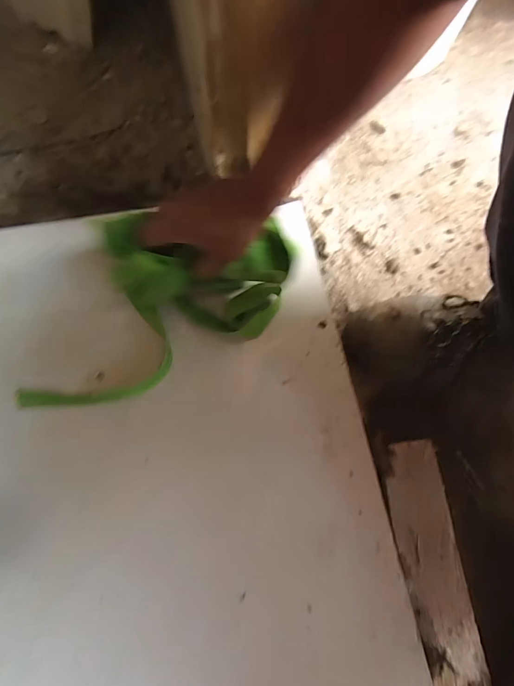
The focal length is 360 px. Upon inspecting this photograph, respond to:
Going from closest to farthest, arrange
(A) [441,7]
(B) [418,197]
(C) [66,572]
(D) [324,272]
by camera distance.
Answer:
(A) [441,7] < (C) [66,572] < (D) [324,272] < (B) [418,197]

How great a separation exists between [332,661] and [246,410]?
240 millimetres

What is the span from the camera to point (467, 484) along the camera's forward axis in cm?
44.2

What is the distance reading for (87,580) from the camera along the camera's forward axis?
34.5 cm

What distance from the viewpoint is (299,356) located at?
1.388 ft

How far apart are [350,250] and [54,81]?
567 millimetres

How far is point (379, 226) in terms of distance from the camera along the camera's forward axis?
1.812 ft

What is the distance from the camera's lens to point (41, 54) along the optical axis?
24.30 inches

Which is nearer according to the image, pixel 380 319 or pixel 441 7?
pixel 441 7

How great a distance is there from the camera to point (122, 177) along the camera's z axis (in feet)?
1.743

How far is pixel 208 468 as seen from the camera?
379mm

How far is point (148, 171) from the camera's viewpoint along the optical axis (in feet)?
1.769

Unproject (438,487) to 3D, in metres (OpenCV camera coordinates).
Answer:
(0.212, 0.168, 0.425)

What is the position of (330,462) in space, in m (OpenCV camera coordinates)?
(0.078, 0.128, 0.390)

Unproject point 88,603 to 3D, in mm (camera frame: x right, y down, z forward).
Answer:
(-158, 244, 341)

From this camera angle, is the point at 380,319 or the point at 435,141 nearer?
the point at 380,319

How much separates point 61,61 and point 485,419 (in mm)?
864

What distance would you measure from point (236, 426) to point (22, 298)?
29.9 centimetres

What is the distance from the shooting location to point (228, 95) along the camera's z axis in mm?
330

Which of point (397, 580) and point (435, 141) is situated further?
point (435, 141)

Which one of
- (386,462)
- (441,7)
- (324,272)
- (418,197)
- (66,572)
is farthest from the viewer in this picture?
(418,197)

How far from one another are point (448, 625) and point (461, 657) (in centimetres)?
3.0

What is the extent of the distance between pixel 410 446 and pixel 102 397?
0.360m
